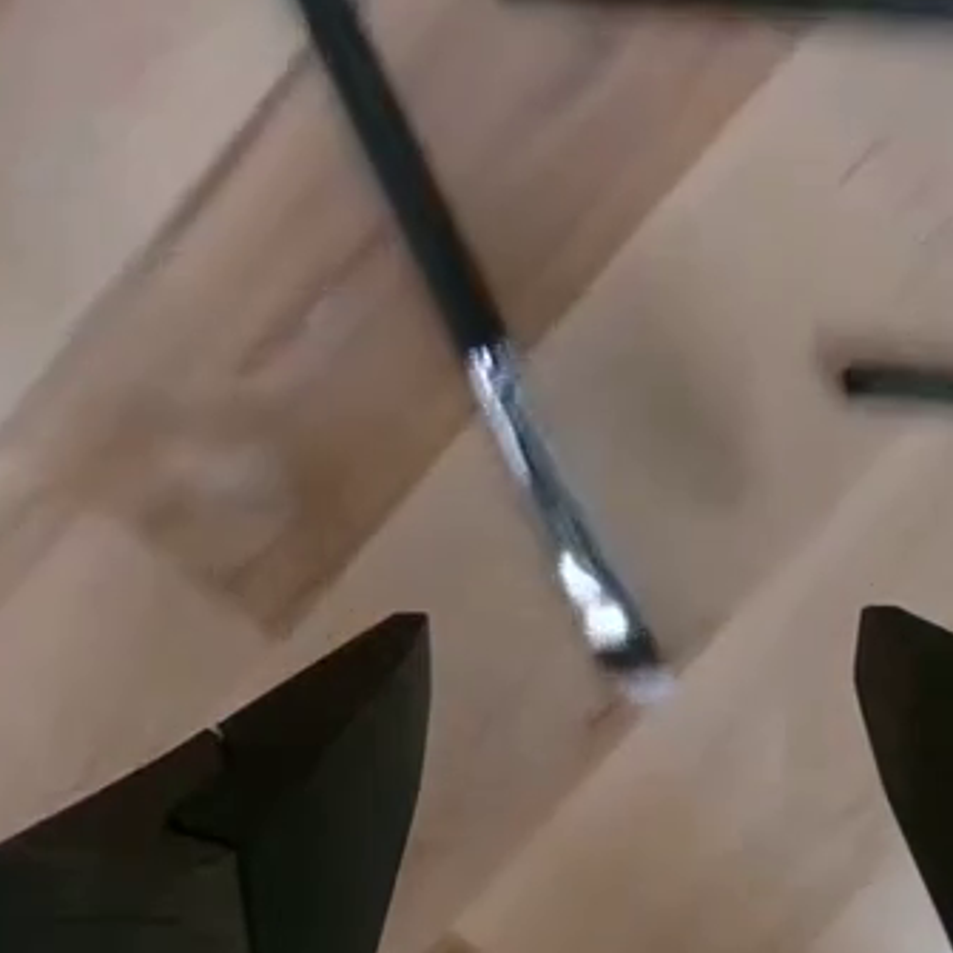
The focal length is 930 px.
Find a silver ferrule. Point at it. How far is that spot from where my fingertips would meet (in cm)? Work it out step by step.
Where the fingertips would meet: pixel (664, 641), depth ≈ 10.9 cm
Silver ferrule: pixel (601, 601), depth ≈ 12.5 cm
Forward = object depth - fingertip depth = 12.5 - 10.9 = 1.6 cm
Right of the fingertips ≈ -0.7 cm
Down from the fingertips ≈ -0.3 cm
Straight-line distance = sqrt(forward^2 + right^2 + down^2) = sqrt(1.6^2 + (-0.7)^2 + (-0.3)^2) = 1.8 cm
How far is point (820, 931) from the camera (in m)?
0.14
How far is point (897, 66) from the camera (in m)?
0.12
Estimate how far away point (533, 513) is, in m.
0.12
